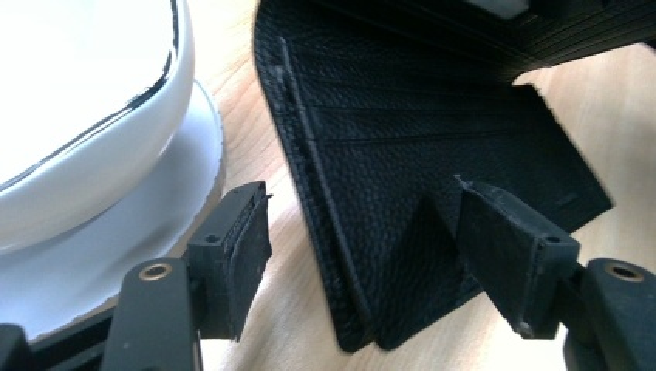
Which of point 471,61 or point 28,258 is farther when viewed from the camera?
point 471,61

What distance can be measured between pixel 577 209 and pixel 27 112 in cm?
27.6

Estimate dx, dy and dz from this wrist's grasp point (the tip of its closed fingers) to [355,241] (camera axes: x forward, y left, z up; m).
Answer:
(-0.014, 0.002, -0.009)

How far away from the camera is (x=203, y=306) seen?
0.07 metres

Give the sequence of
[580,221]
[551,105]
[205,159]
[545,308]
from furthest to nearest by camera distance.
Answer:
[551,105]
[580,221]
[205,159]
[545,308]

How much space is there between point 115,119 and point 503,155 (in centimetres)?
16.3

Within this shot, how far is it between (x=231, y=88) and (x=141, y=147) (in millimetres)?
109

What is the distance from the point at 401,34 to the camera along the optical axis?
13.8cm

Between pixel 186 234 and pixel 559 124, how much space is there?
0.23 metres

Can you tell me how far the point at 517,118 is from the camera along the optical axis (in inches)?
7.43

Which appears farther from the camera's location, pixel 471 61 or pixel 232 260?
pixel 471 61

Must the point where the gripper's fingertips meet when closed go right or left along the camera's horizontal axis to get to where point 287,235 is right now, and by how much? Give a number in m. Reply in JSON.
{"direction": "left", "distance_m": 0.028}

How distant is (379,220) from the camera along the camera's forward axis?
107mm

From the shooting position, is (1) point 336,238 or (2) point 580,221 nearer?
(1) point 336,238

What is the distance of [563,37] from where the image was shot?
0.507 feet

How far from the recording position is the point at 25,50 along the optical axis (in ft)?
0.48

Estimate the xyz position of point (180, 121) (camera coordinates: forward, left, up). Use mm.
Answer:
(116, 51, 22)

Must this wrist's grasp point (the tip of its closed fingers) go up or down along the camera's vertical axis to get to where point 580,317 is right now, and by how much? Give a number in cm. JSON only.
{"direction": "down", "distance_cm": 1.7}

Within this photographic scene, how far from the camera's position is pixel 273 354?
125mm

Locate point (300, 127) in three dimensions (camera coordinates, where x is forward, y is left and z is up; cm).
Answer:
(10.1, 0.8, 1.7)

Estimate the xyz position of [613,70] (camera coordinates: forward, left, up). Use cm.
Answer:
(28.8, -24.6, 10.0)

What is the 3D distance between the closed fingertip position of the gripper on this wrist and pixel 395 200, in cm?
1.3

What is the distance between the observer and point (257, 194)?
0.300ft

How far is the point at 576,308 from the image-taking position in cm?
6.3

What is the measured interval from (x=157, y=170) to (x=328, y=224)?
0.09 metres

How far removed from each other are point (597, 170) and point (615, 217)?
0.114 ft

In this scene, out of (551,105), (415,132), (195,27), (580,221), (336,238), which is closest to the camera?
(336,238)
